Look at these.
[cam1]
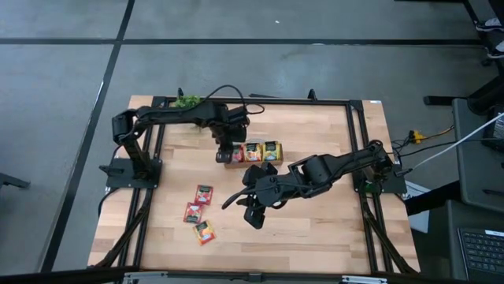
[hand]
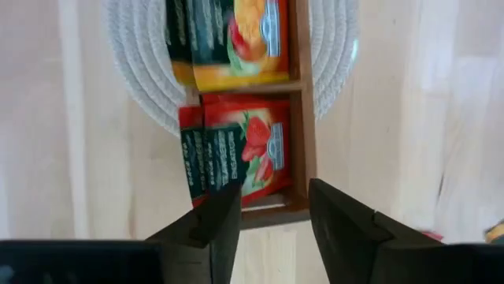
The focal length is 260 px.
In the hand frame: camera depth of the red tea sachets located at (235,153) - 159 millimeters
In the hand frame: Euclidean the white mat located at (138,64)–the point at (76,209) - 128 millimeters
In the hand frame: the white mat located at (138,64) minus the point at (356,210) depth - 121 millimeters
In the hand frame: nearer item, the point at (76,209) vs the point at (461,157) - the point at (76,209)
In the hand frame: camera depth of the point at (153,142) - 207 millimeters
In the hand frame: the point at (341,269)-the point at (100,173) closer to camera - the point at (341,269)
